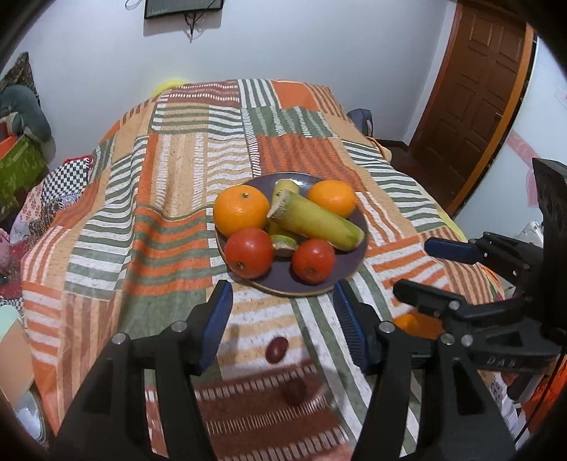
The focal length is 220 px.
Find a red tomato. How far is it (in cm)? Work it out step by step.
Location: (248, 251)
Edge pixels: (242, 230), (255, 277)
Size in pixels = √((255 − 242)² + (277 − 230)²) = 49 px
True size ≈ 4.7 cm
Depth = focal length × true size ÷ size in pixels = 220 × 4.7 ÷ 49 = 21.1 cm
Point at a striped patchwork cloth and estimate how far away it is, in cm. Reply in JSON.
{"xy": [128, 260], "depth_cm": 19.2}
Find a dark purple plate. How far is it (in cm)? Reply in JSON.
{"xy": [280, 281], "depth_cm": 22.4}
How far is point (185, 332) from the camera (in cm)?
7.0
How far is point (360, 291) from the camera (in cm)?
22.5
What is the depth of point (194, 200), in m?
0.295
